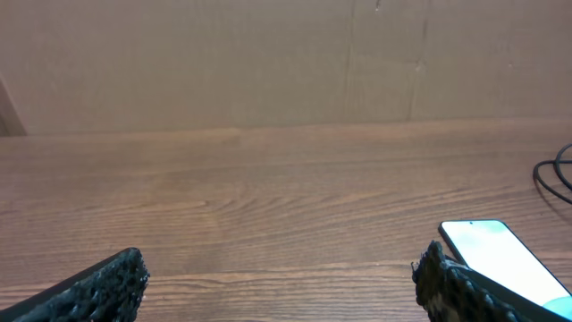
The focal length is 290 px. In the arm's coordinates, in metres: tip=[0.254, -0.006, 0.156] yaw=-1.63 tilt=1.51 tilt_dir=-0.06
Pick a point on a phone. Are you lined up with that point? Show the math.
Phone: pixel (487, 247)
Spot straight below the gripper: below the image
Offset right in the image ≈ 0.215 m
Offset up in the image ≈ 0.158 m
Image right, in the arm's axes = (cos(yaw), sin(yaw)) = (cos(-1.63), sin(-1.63)) = (-0.059, -0.998)
Image up, in the arm's axes = (-sin(yaw), cos(yaw)) = (0.998, -0.059)
Move = offset right · image right + offset up · image up = 0.215 · (-0.059, -0.998) + 0.158 · (0.998, -0.059) = (0.145, -0.224) m
Goal = tip + move = (0.254, -0.006) + (0.145, -0.224) = (0.399, -0.230) m
Length of the move = √(0.145² + (-0.224)²) = 0.267 m
Lined up (within 0.02 m)? 0.267 ≥ 0.02, so no
